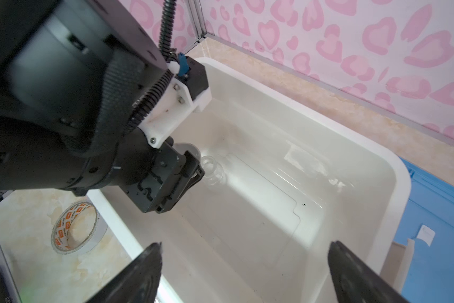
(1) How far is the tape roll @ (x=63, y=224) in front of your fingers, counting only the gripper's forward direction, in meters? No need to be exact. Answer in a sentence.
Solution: The gripper's remaining advance to be level with the tape roll @ (x=63, y=224) is 0.19 meters.
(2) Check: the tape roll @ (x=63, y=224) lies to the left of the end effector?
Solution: yes
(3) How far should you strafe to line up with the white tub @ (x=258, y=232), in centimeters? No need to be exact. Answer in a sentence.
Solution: Centering the tool tip on the white tub @ (x=258, y=232) calls for a sideways translation of 3 centimeters right.
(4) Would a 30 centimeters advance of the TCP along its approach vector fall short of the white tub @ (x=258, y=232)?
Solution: no
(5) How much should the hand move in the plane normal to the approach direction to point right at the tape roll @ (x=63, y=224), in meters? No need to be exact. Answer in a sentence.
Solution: To center the tape roll @ (x=63, y=224) on the tool axis, the gripper moves 0.35 meters left and 0.19 meters down.
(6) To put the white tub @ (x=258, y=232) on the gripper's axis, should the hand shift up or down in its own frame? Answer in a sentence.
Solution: In the gripper's frame, pointing straight at the white tub @ (x=258, y=232) requires the gripper to move down.
